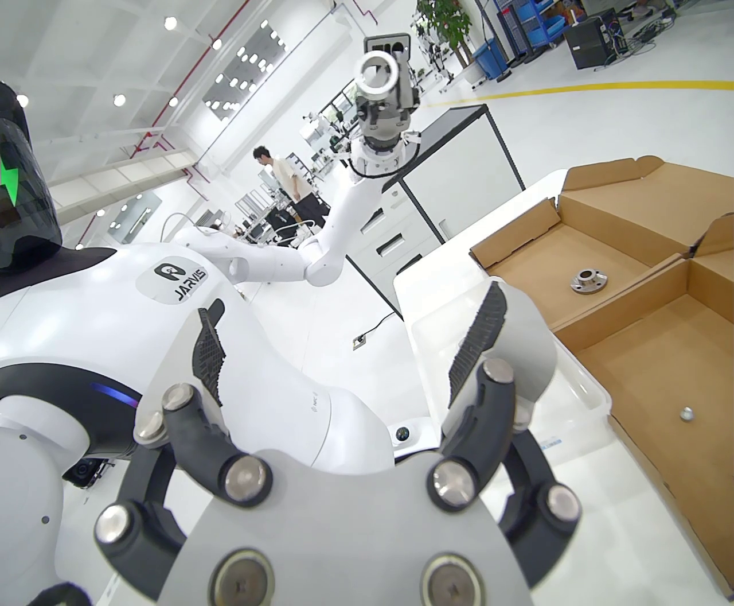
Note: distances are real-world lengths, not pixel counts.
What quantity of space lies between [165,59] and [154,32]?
21.56 inches

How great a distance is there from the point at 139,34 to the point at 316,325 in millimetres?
4740

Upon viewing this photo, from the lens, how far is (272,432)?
15.40 inches

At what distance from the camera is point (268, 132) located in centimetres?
539.0

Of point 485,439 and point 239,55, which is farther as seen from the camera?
point 239,55

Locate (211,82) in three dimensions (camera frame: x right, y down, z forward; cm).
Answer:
(-264.6, -403.6, 499.8)

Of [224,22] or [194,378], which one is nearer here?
[194,378]

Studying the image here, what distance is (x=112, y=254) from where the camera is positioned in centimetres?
34.9

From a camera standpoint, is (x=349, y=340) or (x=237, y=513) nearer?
(x=237, y=513)

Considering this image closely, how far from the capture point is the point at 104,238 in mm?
5317

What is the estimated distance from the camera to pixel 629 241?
44.5 cm

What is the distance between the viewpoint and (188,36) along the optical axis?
401.3 cm

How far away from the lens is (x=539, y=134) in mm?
2437

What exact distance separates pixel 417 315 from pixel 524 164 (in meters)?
2.315

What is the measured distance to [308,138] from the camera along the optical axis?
16.675 feet

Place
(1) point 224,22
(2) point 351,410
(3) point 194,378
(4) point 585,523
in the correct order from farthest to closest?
1. (1) point 224,22
2. (2) point 351,410
3. (4) point 585,523
4. (3) point 194,378

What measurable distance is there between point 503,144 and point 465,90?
4.300 metres

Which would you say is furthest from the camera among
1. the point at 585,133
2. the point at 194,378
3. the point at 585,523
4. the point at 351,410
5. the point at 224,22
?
the point at 224,22

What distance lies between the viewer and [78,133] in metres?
3.924

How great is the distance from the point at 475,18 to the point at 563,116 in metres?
1.852

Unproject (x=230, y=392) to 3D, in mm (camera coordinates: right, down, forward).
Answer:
(-158, 125, 356)

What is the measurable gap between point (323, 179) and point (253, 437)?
5.194m

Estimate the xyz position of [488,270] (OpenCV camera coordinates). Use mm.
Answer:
(340, -64, 675)
